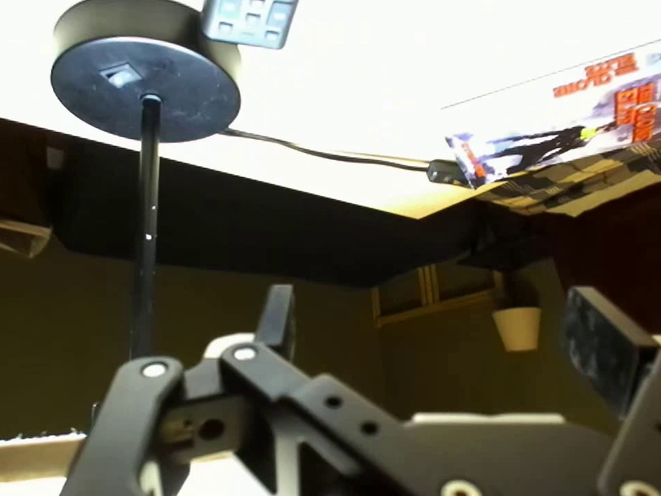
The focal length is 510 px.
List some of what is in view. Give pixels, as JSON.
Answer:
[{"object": "stem", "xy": [147, 233]}]

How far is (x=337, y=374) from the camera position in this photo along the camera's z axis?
317.9cm

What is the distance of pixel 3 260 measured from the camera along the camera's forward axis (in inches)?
93.94

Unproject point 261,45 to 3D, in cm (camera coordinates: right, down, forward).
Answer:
(-4.1, -12.1, 30.2)

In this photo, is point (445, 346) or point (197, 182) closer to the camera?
point (197, 182)

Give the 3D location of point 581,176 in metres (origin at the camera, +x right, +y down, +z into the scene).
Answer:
(0.810, -0.230, 1.632)

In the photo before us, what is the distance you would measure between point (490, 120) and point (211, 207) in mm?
1740

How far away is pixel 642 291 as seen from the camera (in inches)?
76.79

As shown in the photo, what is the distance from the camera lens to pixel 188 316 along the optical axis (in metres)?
2.751

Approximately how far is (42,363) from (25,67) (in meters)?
2.431

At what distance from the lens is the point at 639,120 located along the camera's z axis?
0.411 meters

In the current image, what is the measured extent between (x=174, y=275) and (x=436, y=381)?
162.1 centimetres

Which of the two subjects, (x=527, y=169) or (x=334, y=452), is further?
(x=527, y=169)

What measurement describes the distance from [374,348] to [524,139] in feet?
10.088

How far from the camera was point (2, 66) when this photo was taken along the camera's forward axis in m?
0.341

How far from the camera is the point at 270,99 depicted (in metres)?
0.398

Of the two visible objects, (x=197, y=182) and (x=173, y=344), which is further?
(x=173, y=344)

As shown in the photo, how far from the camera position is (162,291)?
2.711 metres
